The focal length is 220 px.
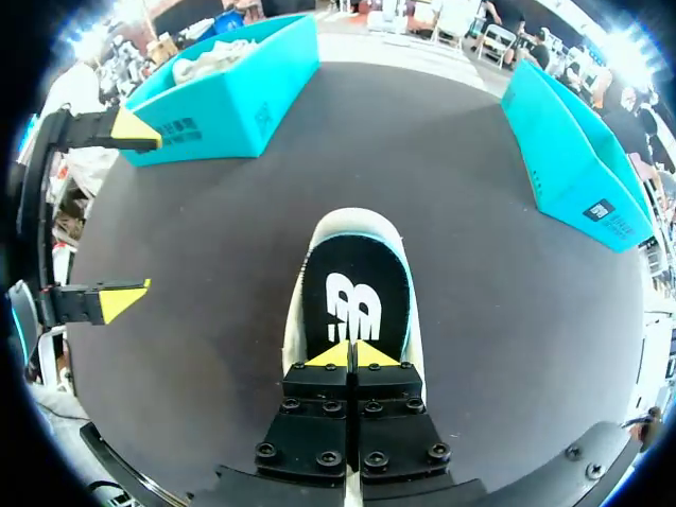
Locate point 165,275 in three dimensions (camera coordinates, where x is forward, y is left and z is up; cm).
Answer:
(23.0, 23.0, -2.6)

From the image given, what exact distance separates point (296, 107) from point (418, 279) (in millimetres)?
321

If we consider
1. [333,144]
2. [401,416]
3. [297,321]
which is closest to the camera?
[401,416]

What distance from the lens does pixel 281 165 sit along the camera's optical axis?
26.7 centimetres

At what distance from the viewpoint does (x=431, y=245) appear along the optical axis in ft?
0.728

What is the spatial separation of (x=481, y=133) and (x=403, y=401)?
15.55 inches

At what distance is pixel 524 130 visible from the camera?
0.241 m

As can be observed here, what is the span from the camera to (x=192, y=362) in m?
0.195

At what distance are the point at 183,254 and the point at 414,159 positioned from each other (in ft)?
1.052

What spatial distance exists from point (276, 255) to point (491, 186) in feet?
0.949

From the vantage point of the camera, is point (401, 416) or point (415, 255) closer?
point (401, 416)

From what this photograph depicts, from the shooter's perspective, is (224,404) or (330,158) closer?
(224,404)

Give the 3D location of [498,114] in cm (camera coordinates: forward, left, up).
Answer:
(29.7, -31.5, 28.8)

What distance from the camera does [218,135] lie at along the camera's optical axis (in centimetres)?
23.5

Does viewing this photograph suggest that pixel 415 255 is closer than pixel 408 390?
No

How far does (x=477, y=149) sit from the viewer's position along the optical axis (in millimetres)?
265

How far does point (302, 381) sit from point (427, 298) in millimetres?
168

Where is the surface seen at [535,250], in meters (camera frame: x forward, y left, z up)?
(0.211, -0.260, 0.006)

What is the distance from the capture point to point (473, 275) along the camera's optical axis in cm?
20.9

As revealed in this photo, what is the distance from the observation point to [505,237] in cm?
22.0

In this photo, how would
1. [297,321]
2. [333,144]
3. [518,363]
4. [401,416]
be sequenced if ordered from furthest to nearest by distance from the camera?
[333,144], [518,363], [297,321], [401,416]

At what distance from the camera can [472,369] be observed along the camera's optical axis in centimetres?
17.7

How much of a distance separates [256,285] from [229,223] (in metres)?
0.087
